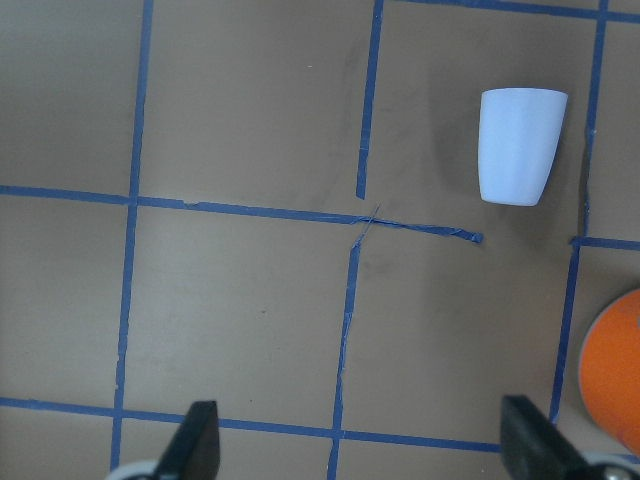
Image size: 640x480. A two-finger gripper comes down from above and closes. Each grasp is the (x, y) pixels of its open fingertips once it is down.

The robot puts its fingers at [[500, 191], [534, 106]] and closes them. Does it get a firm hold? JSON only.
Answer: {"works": false, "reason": "too_narrow"}

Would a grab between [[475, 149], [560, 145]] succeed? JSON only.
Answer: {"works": true}

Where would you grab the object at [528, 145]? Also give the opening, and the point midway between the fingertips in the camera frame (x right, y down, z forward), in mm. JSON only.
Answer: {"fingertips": [[471, 147], [561, 152]], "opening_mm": 90, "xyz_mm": [193, -91, 458]}

